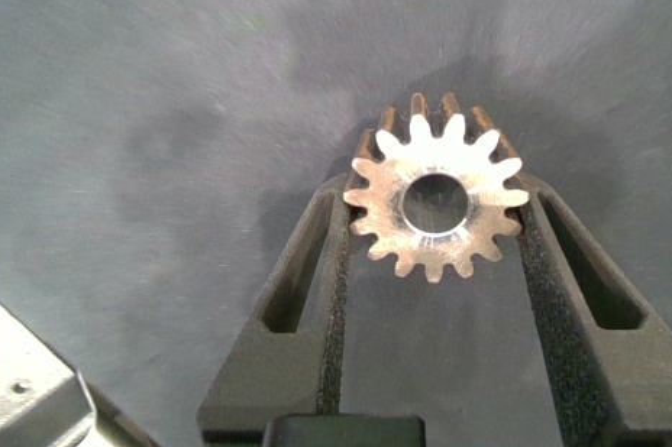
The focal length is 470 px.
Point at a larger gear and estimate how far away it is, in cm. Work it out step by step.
Location: (433, 158)
Edge pixels: (372, 258), (501, 135)
Apparent size = √((501 - 372)² + (258 - 135)²) = 178 px
Actual size ≈ 4.2 cm
Depth = focal length × actual size / apparent size = 470 × 4.2 / 178 = 11.1 cm
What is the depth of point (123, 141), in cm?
15.3
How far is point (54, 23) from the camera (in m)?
0.141
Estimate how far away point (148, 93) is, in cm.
14.6
